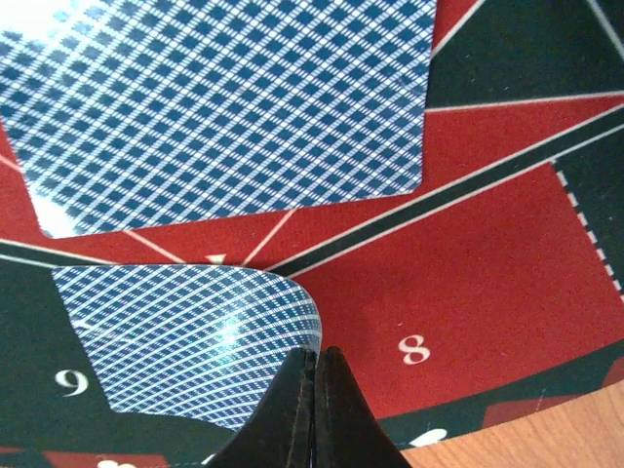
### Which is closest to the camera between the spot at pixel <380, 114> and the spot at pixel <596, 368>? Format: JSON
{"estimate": "spot at pixel <380, 114>"}

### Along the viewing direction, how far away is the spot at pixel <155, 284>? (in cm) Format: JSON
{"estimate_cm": 10.2}

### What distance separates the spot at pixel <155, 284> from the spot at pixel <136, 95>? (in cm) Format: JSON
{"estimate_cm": 5.0}

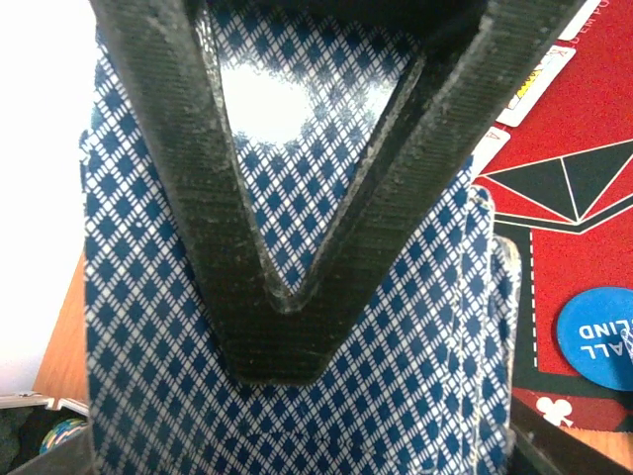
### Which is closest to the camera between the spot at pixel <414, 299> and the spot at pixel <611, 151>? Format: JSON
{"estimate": "spot at pixel <414, 299>"}

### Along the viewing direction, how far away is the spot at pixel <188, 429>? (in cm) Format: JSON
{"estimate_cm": 6.4}

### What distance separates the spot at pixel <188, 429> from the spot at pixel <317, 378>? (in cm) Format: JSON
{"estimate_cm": 2.3}

